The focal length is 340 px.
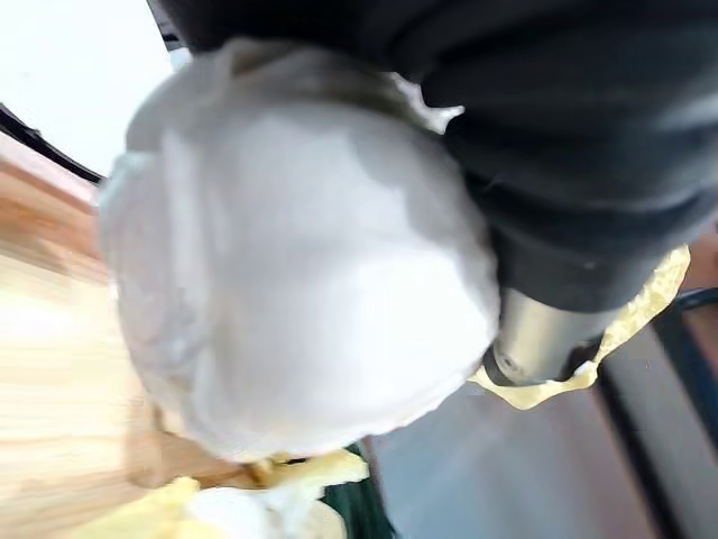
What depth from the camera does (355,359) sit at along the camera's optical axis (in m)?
0.060

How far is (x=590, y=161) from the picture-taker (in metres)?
0.048

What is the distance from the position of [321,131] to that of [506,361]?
7.0 centimetres

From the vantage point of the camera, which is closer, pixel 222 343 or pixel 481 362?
pixel 222 343

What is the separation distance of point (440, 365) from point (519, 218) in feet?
0.107

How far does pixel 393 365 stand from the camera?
0.064 m

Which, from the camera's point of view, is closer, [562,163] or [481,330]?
[562,163]

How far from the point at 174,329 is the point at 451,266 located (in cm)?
5.3

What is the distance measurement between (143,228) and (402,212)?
0.046 meters

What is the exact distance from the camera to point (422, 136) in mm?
64

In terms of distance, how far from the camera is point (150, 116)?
64 mm

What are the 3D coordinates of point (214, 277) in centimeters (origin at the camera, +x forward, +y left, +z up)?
(5.9, 2.7, 0.0)

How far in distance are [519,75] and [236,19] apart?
2.05 inches

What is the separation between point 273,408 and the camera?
0.202 feet

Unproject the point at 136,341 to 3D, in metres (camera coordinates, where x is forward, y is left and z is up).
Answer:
(0.065, 0.045, -0.012)

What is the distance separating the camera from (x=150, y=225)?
0.060 m

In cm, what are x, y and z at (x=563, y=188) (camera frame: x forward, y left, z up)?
(5.3, -3.0, 1.4)

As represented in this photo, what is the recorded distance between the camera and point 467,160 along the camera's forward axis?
6.1cm

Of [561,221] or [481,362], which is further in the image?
[481,362]

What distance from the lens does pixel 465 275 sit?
6.8cm

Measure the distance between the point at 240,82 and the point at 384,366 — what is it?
0.057 m
